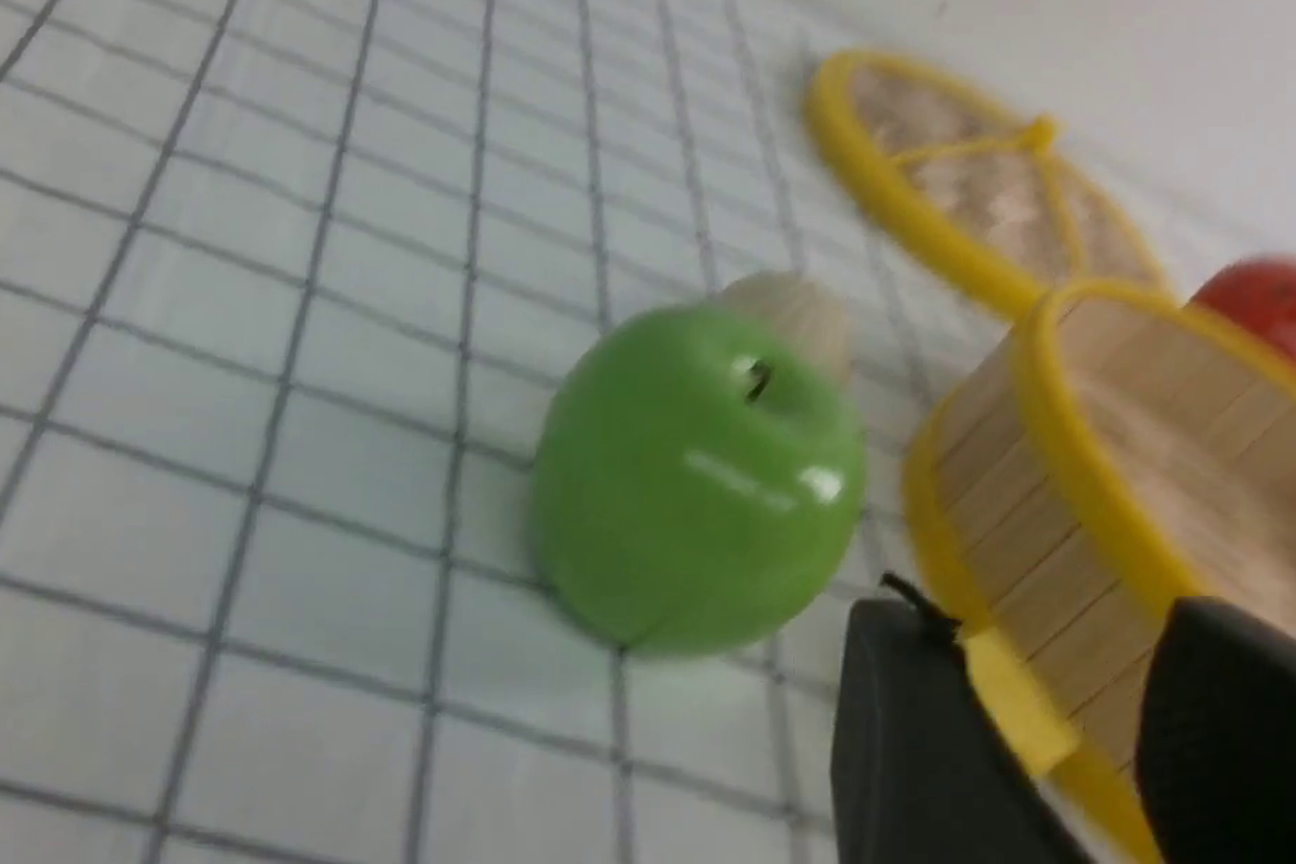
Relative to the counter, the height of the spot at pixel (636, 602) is 0.9 inches.
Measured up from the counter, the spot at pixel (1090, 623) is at 1.4 inches.
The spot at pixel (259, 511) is 0.0 inches above the counter.
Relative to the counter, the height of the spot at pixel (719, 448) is 2.5 inches.
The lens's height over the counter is 8.4 inches.
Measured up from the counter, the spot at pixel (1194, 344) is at 2.2 inches.
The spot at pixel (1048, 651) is 0.7 inches above the counter.
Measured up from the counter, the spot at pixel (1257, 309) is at 2.1 inches.
